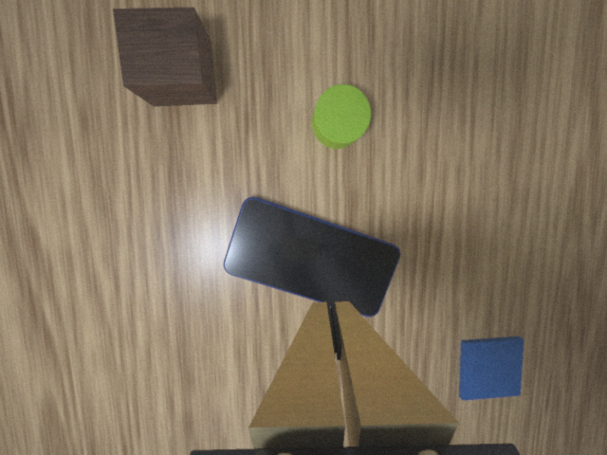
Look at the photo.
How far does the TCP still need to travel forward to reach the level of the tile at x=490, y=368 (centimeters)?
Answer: 6.3
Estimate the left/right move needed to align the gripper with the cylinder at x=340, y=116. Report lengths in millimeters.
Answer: right by 16
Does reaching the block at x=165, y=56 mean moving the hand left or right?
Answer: left
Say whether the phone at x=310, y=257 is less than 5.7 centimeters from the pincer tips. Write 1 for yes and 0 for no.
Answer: 0
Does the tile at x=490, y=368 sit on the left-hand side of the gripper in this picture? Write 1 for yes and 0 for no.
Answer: 0
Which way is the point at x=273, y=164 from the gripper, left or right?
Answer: left
